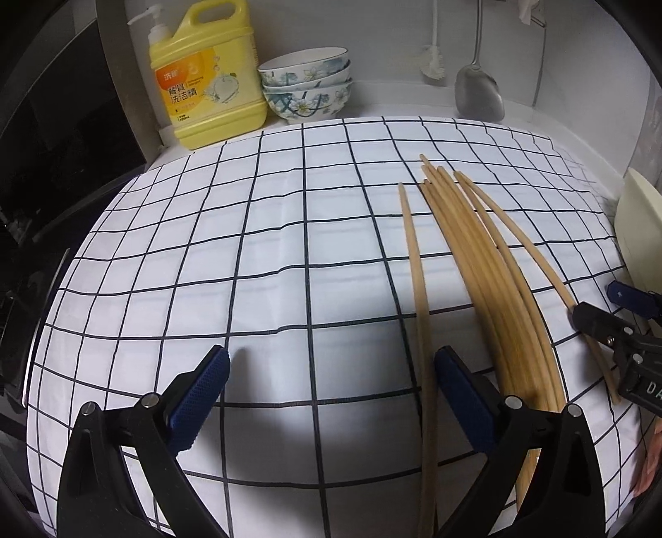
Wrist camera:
closest to lens, the spot at pixel 350,487 or the spot at pixel 188,334: The spot at pixel 350,487
distance camera to the spot at pixel 340,192: 192 mm
the spot at pixel 178,157 camera range: 295 mm
the spot at pixel 469,250 depth: 146 mm
